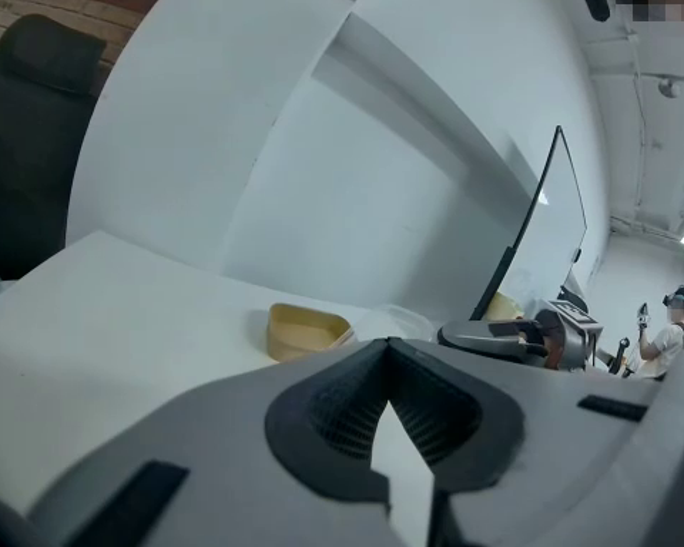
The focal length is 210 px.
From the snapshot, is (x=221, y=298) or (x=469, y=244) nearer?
(x=221, y=298)

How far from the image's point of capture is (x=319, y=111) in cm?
53.1

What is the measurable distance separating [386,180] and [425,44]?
1.490ft

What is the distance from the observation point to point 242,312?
0.406 meters

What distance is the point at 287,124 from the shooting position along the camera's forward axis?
0.525 m

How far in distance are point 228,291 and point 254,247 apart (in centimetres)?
25.0

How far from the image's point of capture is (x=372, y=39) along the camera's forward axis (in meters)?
0.367

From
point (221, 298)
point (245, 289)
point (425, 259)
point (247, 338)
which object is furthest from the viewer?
point (425, 259)

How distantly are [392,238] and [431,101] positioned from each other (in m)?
0.523

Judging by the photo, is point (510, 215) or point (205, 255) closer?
point (205, 255)

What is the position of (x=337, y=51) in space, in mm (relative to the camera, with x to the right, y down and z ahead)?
(-46, -659, 449)

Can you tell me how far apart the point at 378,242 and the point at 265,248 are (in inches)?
15.54

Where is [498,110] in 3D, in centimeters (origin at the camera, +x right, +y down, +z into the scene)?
(56.7, -59.9, 52.2)

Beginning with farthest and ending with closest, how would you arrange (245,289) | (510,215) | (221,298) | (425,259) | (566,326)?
1. (510,215)
2. (425,259)
3. (245,289)
4. (221,298)
5. (566,326)

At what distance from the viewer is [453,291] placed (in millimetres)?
1065

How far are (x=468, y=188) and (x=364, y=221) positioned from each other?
1.761 ft

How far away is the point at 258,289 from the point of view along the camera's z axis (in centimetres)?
50.1

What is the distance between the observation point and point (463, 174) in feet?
2.538

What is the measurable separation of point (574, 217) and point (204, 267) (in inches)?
67.64

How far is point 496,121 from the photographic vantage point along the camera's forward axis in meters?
0.539

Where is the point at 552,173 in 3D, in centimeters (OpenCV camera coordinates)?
(81.0, -36.7, 53.2)

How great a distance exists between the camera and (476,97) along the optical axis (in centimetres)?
47.9

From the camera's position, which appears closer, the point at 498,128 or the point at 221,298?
the point at 221,298
